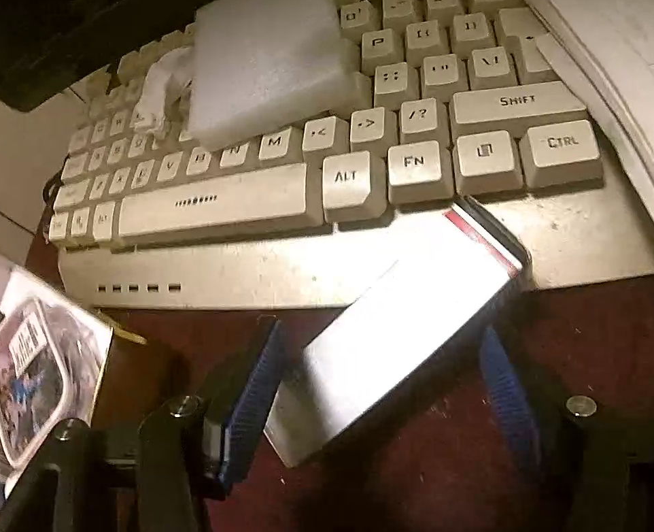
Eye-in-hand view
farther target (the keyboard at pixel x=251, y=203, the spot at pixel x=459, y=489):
the keyboard at pixel x=251, y=203
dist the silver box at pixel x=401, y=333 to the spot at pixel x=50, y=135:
109.7 cm
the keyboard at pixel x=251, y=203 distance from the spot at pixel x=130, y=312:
9.6 cm
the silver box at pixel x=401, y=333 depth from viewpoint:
11.1 cm
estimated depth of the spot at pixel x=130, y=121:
20.1 cm
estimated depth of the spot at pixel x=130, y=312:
19.7 cm
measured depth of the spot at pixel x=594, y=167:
10.9 cm
